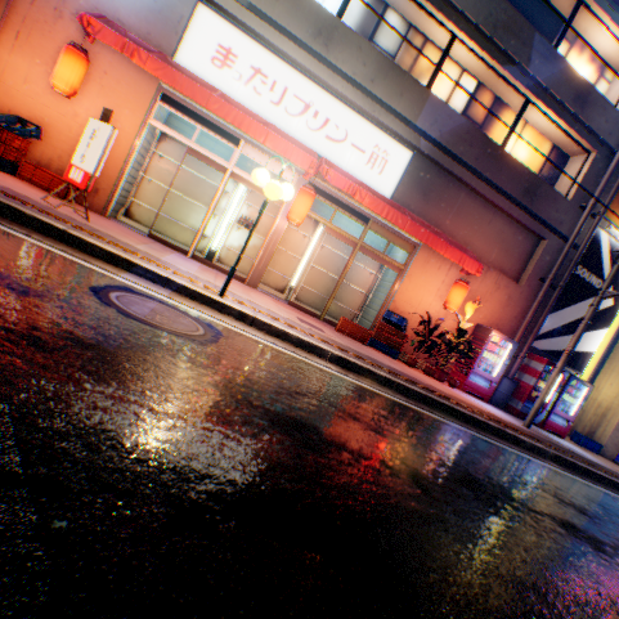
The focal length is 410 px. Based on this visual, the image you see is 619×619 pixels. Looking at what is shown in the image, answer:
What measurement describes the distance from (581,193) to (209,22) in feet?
37.3

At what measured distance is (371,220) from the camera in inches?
452

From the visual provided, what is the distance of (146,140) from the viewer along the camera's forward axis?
35.8ft

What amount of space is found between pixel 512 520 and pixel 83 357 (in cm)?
380

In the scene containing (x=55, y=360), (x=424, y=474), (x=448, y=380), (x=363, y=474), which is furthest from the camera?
(x=448, y=380)

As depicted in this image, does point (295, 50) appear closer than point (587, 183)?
Yes

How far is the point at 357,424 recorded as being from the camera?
423 centimetres

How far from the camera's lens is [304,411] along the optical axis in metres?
3.84

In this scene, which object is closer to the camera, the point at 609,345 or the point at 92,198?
the point at 92,198

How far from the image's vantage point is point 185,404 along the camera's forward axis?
281cm

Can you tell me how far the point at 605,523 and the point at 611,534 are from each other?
0.52 metres

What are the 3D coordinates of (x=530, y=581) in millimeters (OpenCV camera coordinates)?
(1497, 1838, 2530)

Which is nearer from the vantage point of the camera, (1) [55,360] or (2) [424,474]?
(1) [55,360]

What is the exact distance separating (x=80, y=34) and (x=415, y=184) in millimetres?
8343

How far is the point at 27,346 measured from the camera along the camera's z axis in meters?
2.61

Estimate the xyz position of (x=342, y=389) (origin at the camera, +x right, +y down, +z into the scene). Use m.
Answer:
(0.47, 1.10, 5.52)

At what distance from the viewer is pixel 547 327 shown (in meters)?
12.8

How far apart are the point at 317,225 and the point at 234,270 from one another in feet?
22.0

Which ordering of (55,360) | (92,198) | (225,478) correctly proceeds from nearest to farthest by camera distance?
(225,478) < (55,360) < (92,198)

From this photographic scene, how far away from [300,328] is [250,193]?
6.26 m

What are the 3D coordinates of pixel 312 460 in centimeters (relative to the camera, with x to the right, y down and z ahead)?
(3, 107, 285)

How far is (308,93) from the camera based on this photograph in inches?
424

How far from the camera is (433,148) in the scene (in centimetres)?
1134
